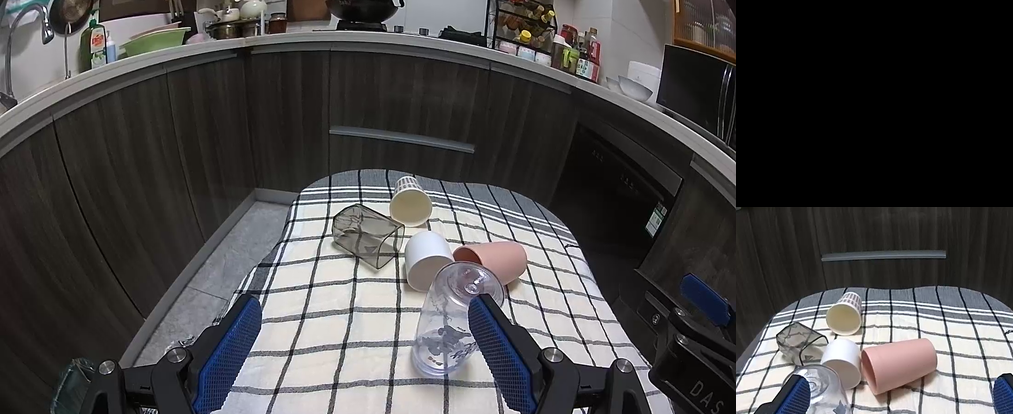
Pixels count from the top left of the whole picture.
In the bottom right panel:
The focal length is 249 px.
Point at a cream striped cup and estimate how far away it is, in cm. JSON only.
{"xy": [845, 313], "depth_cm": 49.7}
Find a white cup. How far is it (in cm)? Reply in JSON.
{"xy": [843, 360], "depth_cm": 35.8}
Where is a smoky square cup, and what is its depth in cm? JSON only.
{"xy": [797, 339], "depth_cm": 41.9}
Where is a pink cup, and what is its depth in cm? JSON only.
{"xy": [900, 364], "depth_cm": 35.8}
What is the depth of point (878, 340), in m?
0.498
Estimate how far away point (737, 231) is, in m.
0.979
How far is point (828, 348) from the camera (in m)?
0.390
